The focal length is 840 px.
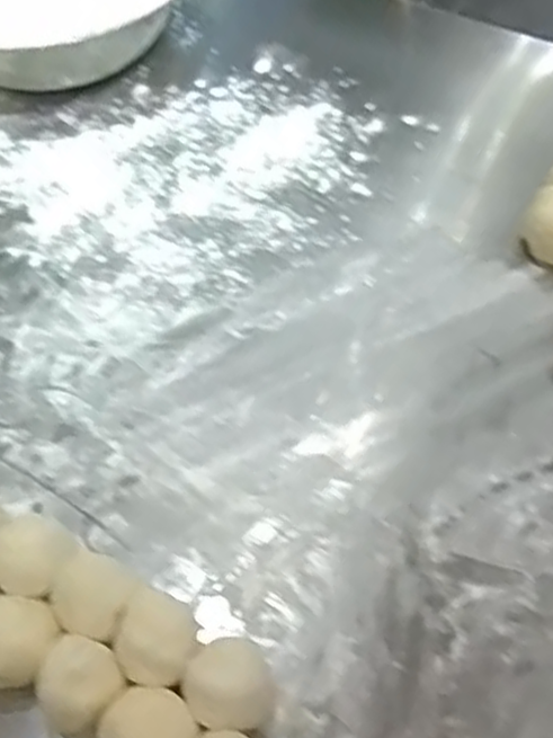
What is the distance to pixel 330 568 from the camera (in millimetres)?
467

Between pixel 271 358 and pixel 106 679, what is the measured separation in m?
0.241

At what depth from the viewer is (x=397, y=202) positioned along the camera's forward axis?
65.0 centimetres

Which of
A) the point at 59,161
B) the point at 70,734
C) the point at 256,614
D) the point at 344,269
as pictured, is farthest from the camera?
the point at 59,161

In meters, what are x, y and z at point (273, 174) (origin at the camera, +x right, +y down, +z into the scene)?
(-0.003, -0.152, 0.670)

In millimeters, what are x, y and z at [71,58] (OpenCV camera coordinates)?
(-166, -251, 693)

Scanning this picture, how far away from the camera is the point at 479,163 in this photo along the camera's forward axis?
1.534 m

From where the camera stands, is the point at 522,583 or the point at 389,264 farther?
the point at 389,264

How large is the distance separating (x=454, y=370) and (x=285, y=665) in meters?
0.227

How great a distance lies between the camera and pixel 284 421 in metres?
0.526

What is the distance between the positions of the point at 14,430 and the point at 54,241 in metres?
0.170

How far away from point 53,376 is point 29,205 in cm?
17.4

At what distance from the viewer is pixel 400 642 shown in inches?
17.48

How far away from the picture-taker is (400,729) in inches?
16.43

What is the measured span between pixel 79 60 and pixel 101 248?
0.182 m

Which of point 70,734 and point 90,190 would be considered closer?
point 70,734

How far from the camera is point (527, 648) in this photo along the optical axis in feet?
1.454

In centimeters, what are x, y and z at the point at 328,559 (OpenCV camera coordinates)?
(2.9, 10.8, 47.0)

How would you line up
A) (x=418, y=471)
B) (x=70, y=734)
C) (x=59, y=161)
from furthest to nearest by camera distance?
(x=59, y=161), (x=418, y=471), (x=70, y=734)

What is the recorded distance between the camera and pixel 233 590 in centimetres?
45.7

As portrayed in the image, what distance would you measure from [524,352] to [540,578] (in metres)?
0.162

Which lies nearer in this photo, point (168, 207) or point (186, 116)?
point (168, 207)

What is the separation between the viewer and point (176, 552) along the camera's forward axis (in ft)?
1.544
